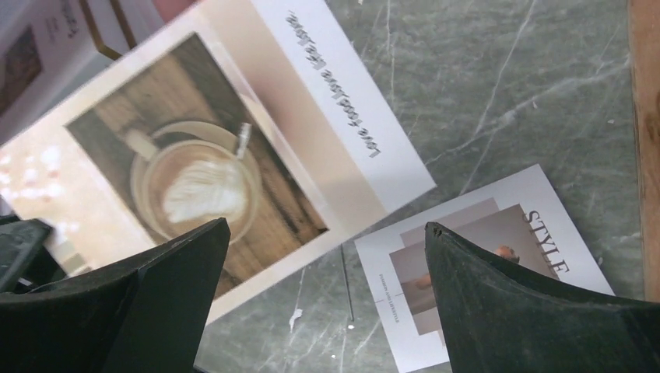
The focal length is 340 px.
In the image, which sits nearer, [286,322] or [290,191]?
[290,191]

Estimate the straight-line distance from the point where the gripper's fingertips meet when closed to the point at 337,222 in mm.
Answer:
46

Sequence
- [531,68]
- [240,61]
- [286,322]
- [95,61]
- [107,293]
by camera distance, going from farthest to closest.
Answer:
1. [286,322]
2. [531,68]
3. [95,61]
4. [240,61]
5. [107,293]

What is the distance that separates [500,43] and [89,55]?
456 millimetres

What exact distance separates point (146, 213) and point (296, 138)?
9.9cm

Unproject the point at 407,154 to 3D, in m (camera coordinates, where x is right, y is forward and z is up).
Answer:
(0.040, 0.189, 0.017)

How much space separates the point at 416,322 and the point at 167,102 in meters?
0.323

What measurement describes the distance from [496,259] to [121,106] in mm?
199

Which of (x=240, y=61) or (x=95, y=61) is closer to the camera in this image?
(x=240, y=61)

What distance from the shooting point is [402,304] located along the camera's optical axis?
376 millimetres

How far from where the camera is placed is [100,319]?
7.1cm

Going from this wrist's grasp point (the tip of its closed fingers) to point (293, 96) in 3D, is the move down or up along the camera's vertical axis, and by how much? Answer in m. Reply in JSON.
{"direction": "up", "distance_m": 0.067}

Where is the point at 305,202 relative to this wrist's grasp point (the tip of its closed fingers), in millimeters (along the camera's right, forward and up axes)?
(-12, 44, 9)

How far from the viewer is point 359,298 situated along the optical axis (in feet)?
1.449

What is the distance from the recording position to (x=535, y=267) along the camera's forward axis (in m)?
0.334

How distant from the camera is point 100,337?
71mm

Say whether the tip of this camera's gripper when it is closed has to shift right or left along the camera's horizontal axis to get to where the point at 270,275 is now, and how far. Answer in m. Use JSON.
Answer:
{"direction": "left", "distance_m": 0.033}

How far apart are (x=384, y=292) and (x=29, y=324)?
362 mm

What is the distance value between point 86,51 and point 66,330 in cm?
32.6

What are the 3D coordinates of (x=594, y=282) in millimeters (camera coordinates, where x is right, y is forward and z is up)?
(242, 313, -91)

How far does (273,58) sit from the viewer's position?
18.1 cm

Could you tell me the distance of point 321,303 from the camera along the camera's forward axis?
46.1 centimetres

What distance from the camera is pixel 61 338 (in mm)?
61

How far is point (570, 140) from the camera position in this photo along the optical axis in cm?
38.0

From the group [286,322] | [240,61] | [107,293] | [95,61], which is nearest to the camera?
[107,293]

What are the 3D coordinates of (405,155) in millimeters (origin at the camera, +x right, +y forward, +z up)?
(39, 189, 17)

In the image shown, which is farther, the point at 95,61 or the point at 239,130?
the point at 95,61
